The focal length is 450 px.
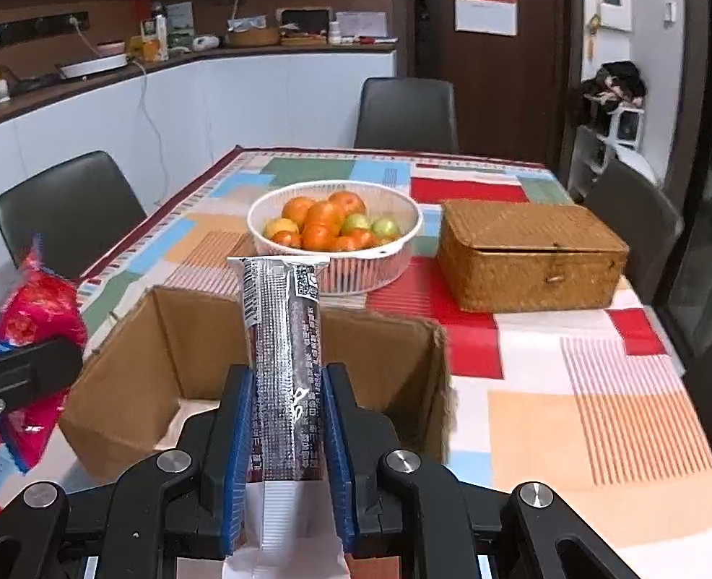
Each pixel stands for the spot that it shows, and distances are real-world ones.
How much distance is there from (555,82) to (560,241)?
6.607 feet

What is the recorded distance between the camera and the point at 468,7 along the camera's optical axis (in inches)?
75.66

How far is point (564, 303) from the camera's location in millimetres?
563

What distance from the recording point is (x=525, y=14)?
1.889 meters

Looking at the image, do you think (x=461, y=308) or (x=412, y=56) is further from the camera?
(x=412, y=56)

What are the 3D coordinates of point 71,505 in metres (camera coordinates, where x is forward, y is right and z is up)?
(0.058, -0.046, -0.038)

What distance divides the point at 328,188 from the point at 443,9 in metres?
1.811

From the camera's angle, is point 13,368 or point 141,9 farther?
point 141,9

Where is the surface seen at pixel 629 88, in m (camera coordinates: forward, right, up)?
(1.657, 1.333, 0.889)

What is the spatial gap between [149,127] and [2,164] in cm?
71.3

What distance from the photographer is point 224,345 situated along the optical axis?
348 mm

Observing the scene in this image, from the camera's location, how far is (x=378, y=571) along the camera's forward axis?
0.787ft

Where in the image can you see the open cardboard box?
(136, 381)

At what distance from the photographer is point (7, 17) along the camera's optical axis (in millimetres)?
1001

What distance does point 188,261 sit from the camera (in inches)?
25.75

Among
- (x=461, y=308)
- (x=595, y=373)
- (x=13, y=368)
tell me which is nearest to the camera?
(x=13, y=368)

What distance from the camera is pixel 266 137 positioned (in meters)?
1.965

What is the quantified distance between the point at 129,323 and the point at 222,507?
0.278m
